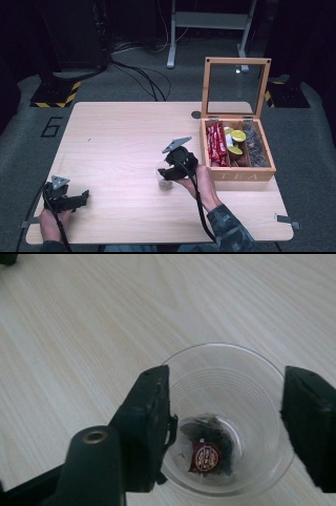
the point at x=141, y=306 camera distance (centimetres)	26.0
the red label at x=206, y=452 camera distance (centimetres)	17.5
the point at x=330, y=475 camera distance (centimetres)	7.0
